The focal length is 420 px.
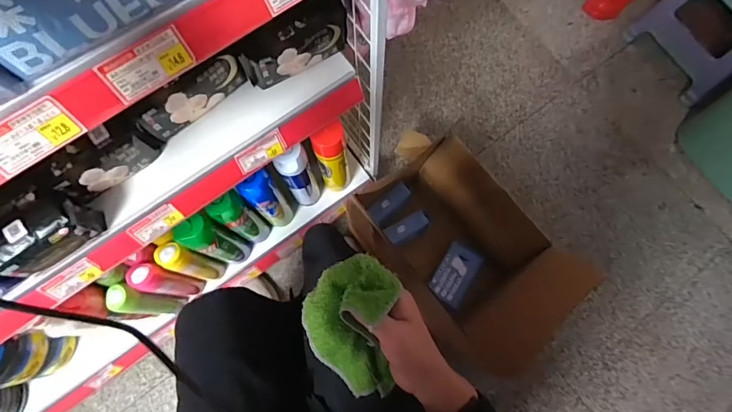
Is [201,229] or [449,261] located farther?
[449,261]

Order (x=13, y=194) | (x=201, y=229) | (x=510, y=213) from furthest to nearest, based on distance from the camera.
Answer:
(x=510, y=213) → (x=201, y=229) → (x=13, y=194)

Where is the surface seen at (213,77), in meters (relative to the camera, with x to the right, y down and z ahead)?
(-0.208, -0.175, 0.570)

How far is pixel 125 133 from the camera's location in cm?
52.0

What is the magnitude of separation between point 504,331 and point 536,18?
2.940 ft

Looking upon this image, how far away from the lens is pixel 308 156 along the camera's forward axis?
79.5cm

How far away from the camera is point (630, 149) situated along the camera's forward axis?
1.108 m

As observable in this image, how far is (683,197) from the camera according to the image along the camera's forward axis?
1.094 meters

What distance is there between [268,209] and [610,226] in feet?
2.836

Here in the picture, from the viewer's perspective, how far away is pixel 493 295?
1025 millimetres

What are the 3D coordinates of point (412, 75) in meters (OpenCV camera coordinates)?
(0.134, -0.374, 1.203)

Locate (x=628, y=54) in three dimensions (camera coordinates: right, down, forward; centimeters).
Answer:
(72.8, -42.0, 115.9)

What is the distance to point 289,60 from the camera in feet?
1.940

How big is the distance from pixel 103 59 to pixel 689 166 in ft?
4.248

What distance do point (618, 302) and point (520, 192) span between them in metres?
0.358

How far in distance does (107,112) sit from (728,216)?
1347 millimetres

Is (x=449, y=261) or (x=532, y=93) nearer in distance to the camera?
(x=449, y=261)

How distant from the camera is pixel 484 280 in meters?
1.030

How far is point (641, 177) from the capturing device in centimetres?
109.5

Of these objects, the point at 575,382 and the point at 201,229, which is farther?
the point at 575,382

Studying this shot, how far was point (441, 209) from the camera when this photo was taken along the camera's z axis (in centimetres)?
105.5

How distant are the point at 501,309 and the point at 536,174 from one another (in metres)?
0.379

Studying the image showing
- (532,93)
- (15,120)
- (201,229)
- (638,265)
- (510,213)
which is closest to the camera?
(15,120)
